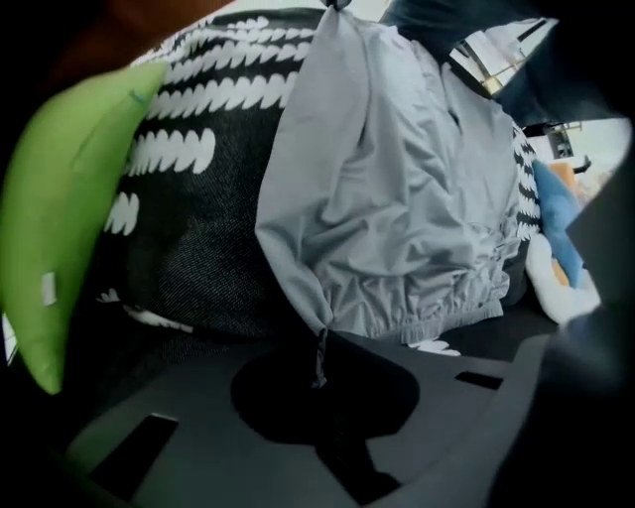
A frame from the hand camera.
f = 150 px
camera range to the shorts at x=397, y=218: 133 millimeters.
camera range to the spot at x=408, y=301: 142 millimeters.
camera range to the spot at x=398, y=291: 140 millimeters.
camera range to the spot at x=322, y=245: 126 millimeters.
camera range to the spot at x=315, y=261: 128 millimeters.
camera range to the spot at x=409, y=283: 144 millimeters.
